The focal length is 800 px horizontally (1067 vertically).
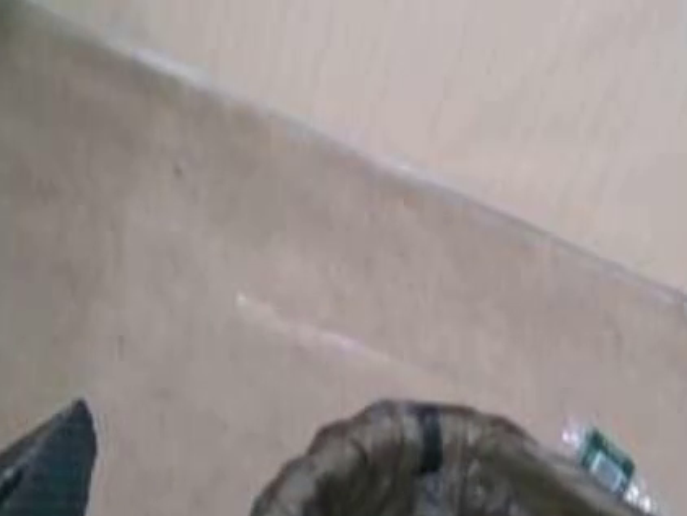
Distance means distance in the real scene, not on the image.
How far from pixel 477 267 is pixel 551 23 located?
297 millimetres

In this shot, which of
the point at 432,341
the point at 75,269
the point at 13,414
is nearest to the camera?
the point at 13,414

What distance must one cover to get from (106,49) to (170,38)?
0.292 feet

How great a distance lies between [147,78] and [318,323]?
44.0cm

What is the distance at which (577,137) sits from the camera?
127.3 centimetres

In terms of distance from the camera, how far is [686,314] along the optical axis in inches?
51.77

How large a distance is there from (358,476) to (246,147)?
81.2 cm

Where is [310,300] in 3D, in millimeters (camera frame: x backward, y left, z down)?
(-911, 38, 38)

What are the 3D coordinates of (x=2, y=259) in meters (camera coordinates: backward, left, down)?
(-0.760, 0.319, 0.003)

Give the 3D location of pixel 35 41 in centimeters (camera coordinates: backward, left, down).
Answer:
(-110.7, 41.1, -21.3)

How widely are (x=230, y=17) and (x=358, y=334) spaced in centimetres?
46.1

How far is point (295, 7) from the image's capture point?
117.9cm

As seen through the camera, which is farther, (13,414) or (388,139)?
(388,139)

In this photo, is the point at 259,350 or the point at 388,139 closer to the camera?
the point at 259,350

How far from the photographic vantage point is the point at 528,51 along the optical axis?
121.6 centimetres

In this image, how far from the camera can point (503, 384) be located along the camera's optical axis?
0.94 metres

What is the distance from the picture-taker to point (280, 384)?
0.78m

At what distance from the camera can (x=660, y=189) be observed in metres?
1.31

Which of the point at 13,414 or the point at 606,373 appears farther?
the point at 606,373

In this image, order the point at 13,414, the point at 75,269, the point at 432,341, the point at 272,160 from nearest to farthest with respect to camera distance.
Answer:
the point at 13,414 → the point at 75,269 → the point at 432,341 → the point at 272,160

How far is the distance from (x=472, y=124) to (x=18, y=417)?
0.81m

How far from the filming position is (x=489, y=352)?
0.98 metres

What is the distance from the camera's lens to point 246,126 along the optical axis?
1.17m
